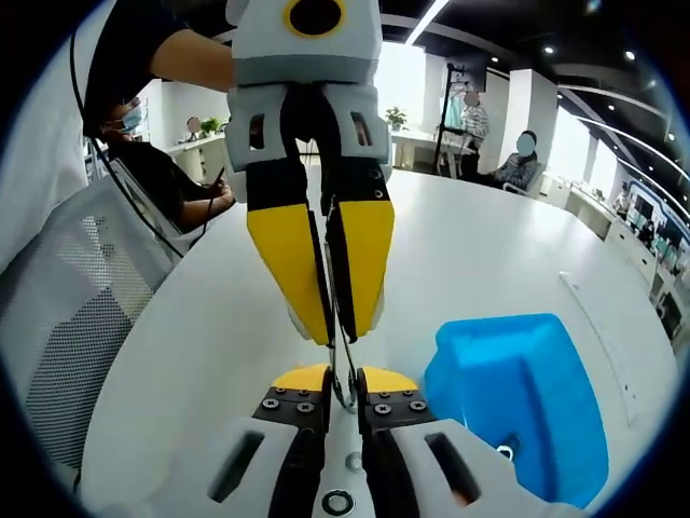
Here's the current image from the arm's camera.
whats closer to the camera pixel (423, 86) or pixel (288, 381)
Pixel (288, 381).
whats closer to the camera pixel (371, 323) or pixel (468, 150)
Pixel (371, 323).
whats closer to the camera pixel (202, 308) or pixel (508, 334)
Pixel (508, 334).
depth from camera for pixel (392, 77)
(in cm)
285.9 centimeters.
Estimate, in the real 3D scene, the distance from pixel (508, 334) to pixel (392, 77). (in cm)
428.7 centimeters.
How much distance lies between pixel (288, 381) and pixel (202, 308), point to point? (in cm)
15.4 centimeters.
